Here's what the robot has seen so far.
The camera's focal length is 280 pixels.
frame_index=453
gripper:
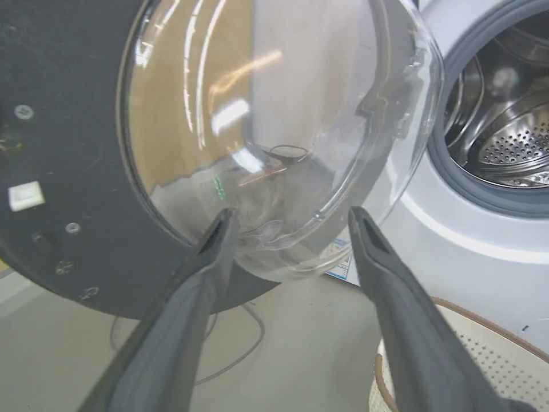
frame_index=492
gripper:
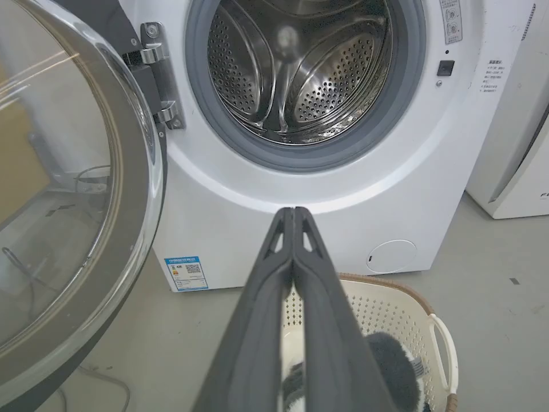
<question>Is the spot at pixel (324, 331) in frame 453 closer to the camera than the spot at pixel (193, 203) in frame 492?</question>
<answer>Nope.</answer>
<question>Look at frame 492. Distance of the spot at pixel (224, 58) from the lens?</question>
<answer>690 millimetres.</answer>
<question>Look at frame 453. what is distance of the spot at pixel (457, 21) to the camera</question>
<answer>353 millimetres.</answer>
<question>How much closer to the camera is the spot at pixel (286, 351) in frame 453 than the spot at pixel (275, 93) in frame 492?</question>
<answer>182 millimetres.</answer>
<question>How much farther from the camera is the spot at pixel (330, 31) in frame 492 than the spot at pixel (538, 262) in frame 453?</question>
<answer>220 millimetres.</answer>
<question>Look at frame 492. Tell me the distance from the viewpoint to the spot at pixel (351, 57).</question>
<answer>694 millimetres.</answer>
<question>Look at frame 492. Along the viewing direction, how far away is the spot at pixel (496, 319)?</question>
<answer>560 millimetres.</answer>
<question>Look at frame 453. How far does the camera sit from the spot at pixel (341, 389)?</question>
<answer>516 millimetres.</answer>
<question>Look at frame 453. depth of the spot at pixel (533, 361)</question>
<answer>410 millimetres.</answer>
